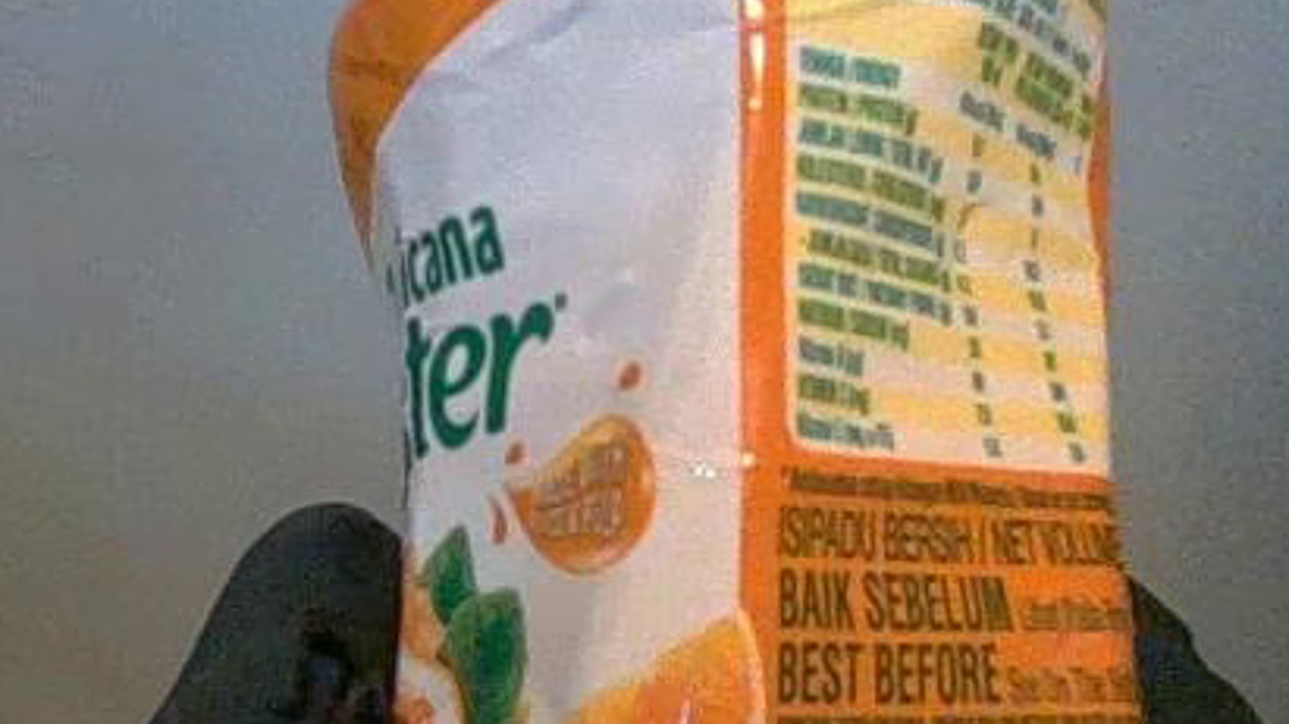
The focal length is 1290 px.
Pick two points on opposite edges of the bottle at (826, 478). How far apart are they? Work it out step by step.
Real size ~ 3.9 cm
Edges: (410, 489), (1109, 472)
Apparent size = sqrt((1109 - 410)**2 + (489 - 472)**2) = 699 px
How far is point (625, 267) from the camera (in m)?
0.07
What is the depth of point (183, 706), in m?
0.07
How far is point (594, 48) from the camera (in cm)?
7.0
